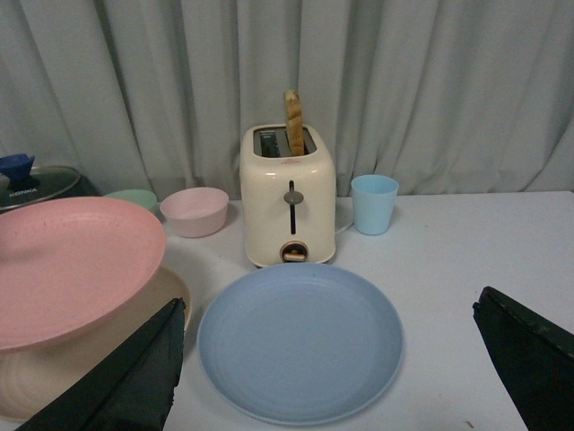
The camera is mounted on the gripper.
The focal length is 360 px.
1. The blue plate at x=300, y=341 closer than 64 centimeters to the fingertips?
yes
